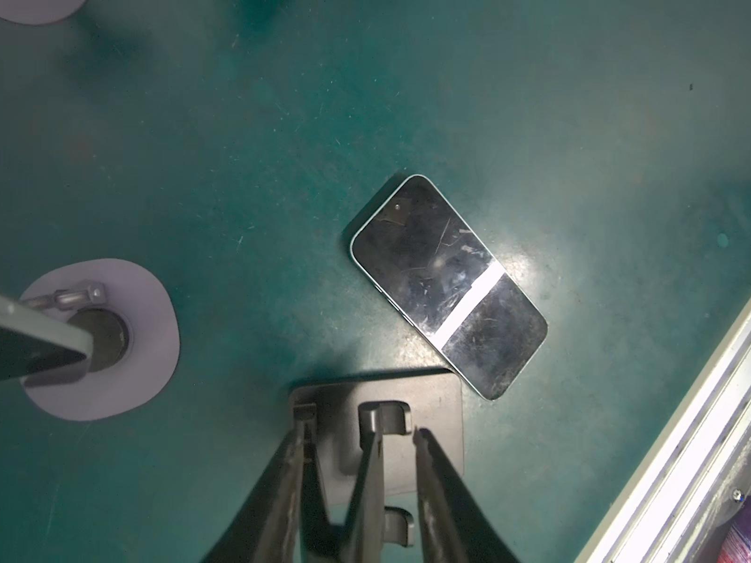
Operator: To push the dark phone away from the gripper, which side of it should your hand go on, left or right, as seen from the camera?
Robot: left
Operator: Is the gripper's left side, from the camera's view, the side facing the dark phone?
Robot: no
